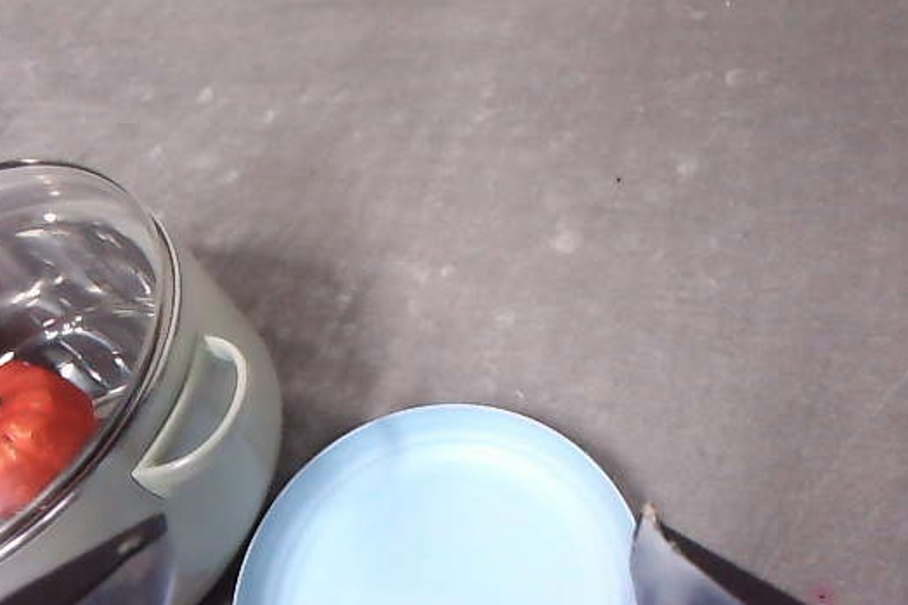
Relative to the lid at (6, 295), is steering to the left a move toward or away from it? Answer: toward
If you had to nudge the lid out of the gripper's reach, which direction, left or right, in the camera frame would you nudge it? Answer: left
